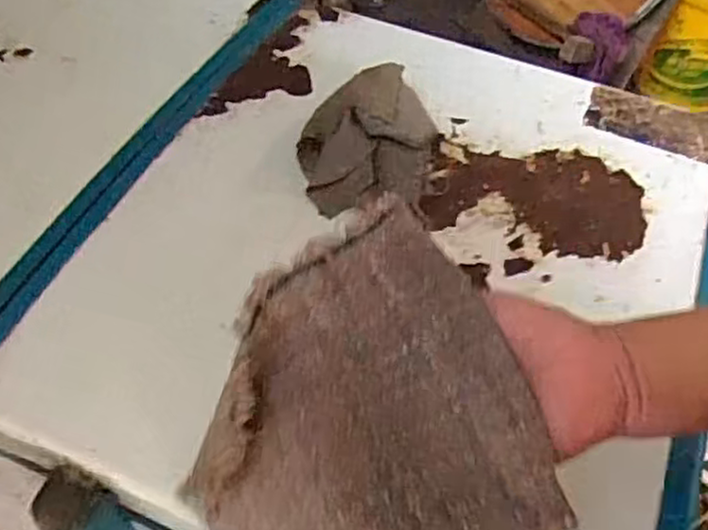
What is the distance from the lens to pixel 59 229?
24.40 inches

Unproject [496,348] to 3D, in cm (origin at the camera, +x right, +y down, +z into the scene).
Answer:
(7.0, 4.1, 36.1)

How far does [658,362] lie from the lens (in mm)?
371

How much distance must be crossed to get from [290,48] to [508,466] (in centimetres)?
55.5

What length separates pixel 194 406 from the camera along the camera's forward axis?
0.506 meters

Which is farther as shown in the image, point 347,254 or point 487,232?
point 487,232

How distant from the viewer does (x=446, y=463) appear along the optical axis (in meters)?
0.323

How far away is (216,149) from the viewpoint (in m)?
0.655

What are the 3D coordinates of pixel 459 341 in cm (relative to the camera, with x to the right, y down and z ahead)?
(5.2, 3.8, 36.3)

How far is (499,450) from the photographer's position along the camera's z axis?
1.071 ft

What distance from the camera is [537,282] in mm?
573

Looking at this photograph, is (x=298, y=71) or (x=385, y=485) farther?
(x=298, y=71)

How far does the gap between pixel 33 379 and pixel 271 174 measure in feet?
0.830

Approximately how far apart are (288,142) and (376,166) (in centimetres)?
9.3

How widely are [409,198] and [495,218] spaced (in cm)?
7.5

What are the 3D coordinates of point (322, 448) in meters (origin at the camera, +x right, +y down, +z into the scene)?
(-0.015, 0.086, 0.342)

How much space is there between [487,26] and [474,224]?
148.4 cm

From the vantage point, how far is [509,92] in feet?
2.432

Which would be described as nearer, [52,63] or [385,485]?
[385,485]

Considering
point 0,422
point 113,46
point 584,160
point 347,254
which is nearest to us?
point 347,254

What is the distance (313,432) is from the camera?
351 millimetres

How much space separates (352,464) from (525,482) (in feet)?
0.251

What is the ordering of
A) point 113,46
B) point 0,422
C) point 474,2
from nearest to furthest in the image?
point 0,422, point 113,46, point 474,2
